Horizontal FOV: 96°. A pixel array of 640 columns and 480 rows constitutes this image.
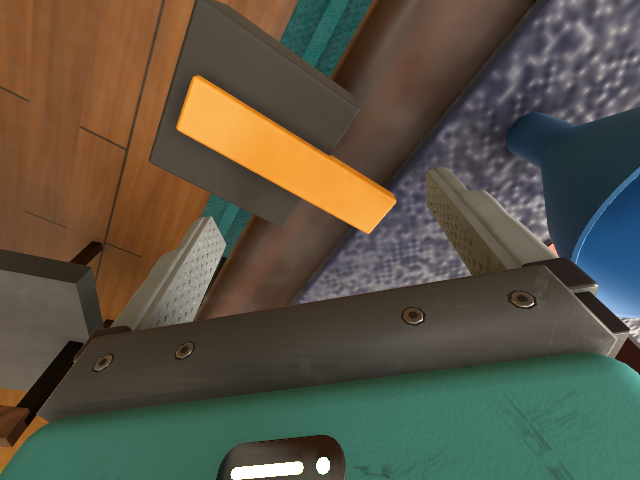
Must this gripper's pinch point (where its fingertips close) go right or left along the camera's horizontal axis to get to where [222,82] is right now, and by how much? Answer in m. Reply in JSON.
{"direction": "left", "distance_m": 0.048}

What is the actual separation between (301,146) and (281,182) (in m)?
0.025

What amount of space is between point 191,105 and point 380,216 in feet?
0.404

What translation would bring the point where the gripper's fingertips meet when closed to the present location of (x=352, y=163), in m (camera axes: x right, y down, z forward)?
(0.026, -0.043, 0.070)

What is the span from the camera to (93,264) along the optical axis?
4.050 feet

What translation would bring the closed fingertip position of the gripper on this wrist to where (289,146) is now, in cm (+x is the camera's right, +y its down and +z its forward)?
(-1.6, -3.6, 0.7)

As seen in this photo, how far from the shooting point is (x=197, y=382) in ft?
0.188

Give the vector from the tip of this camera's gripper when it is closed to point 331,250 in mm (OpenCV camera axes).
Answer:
(12, 26, 119)

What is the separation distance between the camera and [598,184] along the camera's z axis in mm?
102

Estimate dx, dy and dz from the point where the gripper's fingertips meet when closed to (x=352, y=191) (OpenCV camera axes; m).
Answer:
(0.021, -0.014, 0.023)

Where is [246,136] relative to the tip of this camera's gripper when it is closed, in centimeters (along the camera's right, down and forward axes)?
(-3.9, -4.0, 0.3)

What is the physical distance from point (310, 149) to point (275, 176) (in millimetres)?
26

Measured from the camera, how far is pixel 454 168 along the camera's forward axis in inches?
8.39

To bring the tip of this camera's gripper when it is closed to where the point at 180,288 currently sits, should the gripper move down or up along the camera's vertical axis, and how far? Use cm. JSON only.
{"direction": "down", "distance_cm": 3.5}

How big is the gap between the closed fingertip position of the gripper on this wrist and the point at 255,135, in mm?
53

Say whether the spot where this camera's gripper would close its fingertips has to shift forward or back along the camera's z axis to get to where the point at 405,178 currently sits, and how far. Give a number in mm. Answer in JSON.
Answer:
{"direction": "forward", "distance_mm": 65}

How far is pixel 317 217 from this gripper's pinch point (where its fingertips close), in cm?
9.8

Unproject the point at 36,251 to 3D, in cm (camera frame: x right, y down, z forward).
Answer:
(-117.1, 4.8, 119.1)

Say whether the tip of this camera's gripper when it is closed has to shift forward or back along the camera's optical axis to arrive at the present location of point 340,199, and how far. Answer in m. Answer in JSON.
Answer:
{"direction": "forward", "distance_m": 0.026}

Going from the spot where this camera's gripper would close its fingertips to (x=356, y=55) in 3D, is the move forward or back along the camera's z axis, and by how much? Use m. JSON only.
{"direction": "forward", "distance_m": 0.036}
